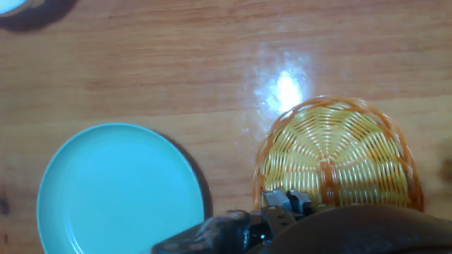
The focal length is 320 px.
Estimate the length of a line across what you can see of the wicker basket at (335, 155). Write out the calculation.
Physical span ≈ 13.5 cm
Opposite edges: (258, 151), (411, 154)
Span in pixels = √((411 − 258)² + (154 − 151)²) = 153 px
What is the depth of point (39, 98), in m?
0.40
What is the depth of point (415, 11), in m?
0.32
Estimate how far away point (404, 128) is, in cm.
31.7
